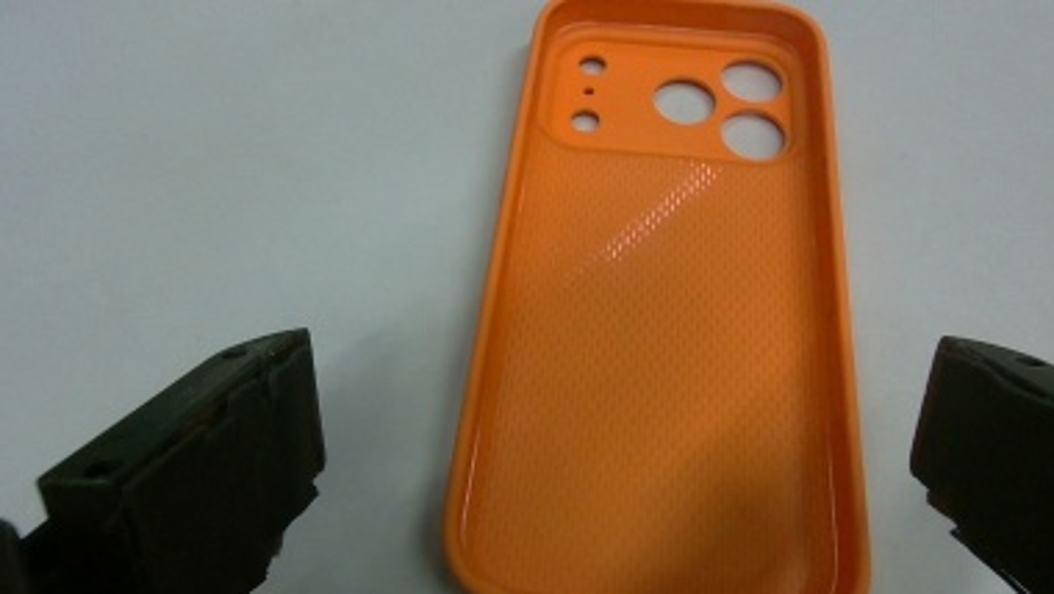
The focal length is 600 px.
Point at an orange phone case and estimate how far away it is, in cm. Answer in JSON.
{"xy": [667, 376], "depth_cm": 12.7}
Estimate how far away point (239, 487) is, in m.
0.067
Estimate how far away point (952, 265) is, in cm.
14.0
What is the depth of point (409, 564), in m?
0.112
